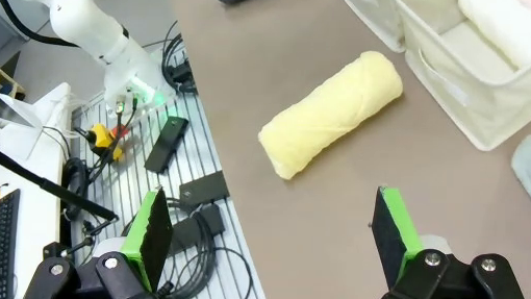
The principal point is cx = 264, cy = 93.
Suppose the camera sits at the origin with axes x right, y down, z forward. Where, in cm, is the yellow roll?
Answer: (12.3, 0.1, 51.6)
